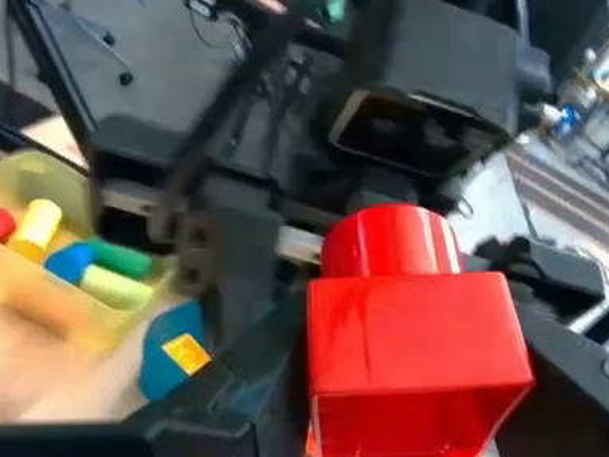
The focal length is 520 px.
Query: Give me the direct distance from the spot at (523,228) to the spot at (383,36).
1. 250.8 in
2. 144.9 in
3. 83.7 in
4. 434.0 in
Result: 2
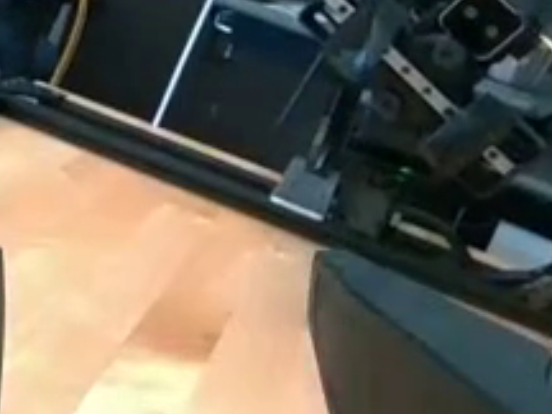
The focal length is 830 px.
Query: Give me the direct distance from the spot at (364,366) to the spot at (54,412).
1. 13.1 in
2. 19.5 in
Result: 1
